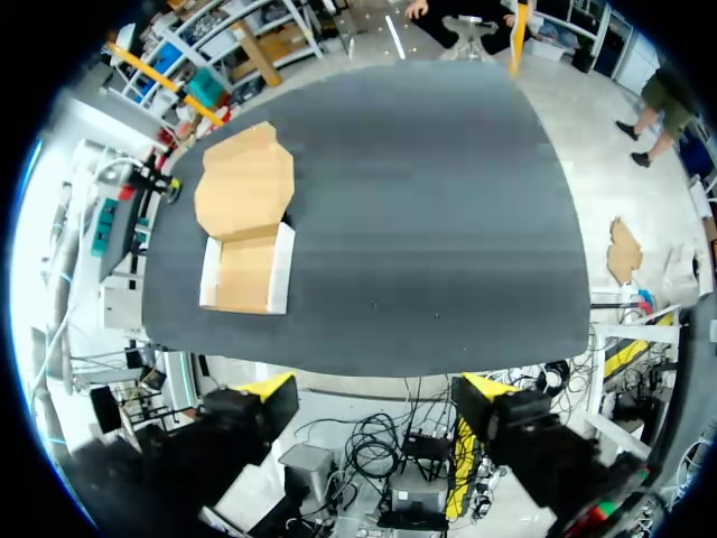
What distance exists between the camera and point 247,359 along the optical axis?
0.381m

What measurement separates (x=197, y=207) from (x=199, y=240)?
120 millimetres

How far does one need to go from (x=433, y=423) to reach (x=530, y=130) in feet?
3.560

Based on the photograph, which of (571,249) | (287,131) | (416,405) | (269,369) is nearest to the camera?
(571,249)

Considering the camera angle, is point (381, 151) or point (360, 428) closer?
point (381, 151)

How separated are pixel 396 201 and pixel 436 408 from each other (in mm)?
900

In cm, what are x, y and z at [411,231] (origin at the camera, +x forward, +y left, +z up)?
(33.6, -5.4, 8.2)

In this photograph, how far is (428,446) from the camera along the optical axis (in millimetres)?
866

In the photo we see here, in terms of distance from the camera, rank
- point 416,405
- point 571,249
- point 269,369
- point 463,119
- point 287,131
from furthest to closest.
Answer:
point 269,369 → point 416,405 → point 287,131 → point 463,119 → point 571,249

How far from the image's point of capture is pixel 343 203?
0.367 meters

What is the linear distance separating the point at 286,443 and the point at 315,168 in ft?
4.834

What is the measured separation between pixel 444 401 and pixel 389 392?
25.9cm

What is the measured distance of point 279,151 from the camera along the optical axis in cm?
30.3

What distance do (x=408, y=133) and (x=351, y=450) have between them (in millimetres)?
1228

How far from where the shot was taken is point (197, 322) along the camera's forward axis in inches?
16.82

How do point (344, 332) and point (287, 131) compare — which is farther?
point (287, 131)

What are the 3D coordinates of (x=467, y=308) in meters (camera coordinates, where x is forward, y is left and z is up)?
(0.306, -0.128, -0.029)

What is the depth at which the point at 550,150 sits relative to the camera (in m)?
0.292

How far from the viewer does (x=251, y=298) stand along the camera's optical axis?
1.270ft

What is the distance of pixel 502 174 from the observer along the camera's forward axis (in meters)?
0.312

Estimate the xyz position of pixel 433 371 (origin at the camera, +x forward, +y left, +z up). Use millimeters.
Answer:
(307, -81, -117)

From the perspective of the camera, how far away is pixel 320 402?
1.023 m

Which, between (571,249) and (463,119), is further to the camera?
(463,119)
